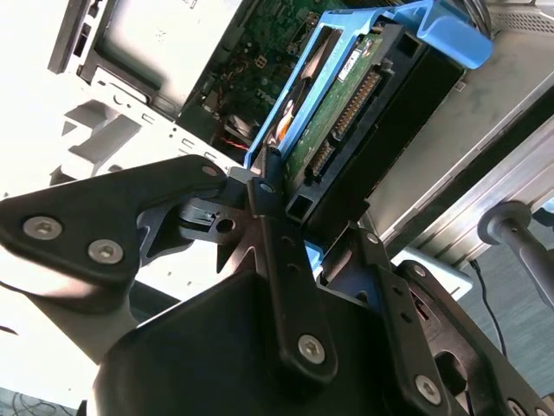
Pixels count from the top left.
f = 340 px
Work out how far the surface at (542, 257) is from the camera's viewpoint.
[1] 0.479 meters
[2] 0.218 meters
[1]
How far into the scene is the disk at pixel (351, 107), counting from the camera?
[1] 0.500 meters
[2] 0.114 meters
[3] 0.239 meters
[2]
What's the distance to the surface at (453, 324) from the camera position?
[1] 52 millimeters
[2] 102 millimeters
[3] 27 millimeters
[2]
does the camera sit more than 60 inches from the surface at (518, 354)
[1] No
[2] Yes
[2]
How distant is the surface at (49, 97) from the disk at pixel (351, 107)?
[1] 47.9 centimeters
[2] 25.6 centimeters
[1]
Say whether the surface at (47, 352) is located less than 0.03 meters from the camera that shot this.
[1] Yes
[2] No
[2]
